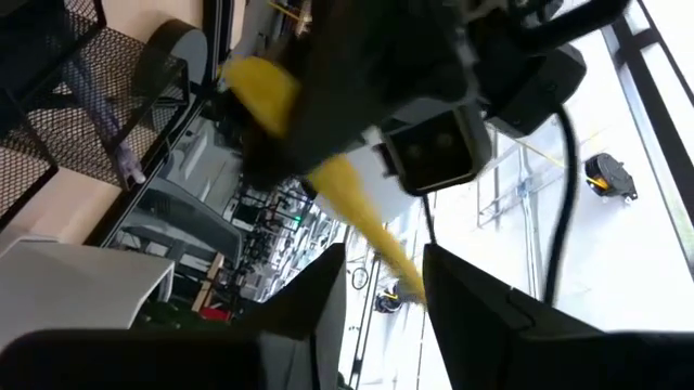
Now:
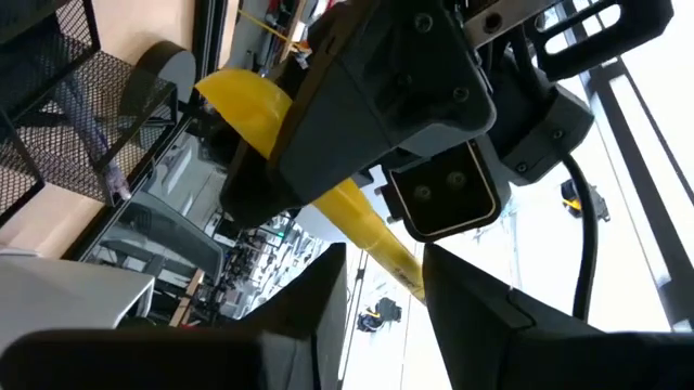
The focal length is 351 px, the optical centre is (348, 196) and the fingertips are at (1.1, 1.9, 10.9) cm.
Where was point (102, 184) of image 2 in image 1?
[115, 167]
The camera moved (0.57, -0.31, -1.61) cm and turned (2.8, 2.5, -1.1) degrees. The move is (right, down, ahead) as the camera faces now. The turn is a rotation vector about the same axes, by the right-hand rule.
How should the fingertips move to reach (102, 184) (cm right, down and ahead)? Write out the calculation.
In image 1: (115, 167)
Lens distortion: small
With the camera's turn undone = (115, 167) rotated by (-2.8, -2.5, 1.1) degrees = (94, 179)
Disparity in x = 94 - 102 = -8 px, too small to triangulate
Depth ≈ 24.8 cm
Right of the camera ≈ -17.6 cm
Down from the camera ≈ -0.9 cm
From the fingertips = (right, down, depth) - fingertips = (-17.6, -0.9, 24.8) - (1.1, 1.9, 10.9) = (-18.7, -2.8, 13.9) cm
Between the fingers? no
